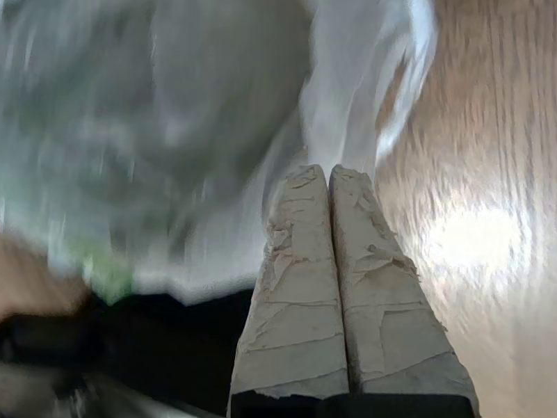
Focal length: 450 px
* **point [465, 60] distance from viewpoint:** 40 cm
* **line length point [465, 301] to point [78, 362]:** 44 cm
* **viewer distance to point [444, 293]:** 55 cm
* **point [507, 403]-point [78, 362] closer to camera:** point [78, 362]
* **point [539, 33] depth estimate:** 37 cm
